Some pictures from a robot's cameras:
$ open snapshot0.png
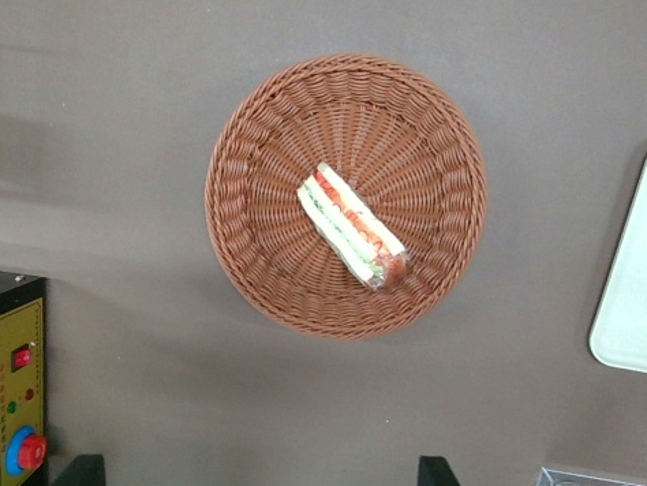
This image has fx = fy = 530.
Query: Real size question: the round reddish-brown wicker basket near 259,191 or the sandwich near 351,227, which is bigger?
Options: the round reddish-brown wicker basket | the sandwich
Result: the round reddish-brown wicker basket
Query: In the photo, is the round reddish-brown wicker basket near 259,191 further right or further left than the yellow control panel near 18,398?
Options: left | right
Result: right
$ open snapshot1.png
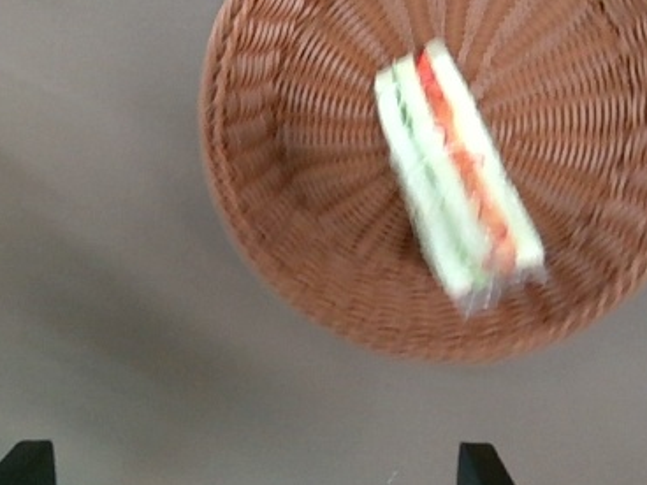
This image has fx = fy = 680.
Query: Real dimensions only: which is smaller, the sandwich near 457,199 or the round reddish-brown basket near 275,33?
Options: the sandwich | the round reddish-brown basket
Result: the sandwich
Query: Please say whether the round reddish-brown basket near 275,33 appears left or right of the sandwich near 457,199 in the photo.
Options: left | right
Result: left
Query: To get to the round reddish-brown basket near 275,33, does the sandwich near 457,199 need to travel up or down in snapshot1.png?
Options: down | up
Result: up
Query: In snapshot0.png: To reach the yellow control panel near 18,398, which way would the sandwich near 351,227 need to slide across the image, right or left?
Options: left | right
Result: left
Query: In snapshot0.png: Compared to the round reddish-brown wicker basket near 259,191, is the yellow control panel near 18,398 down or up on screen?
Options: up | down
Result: down
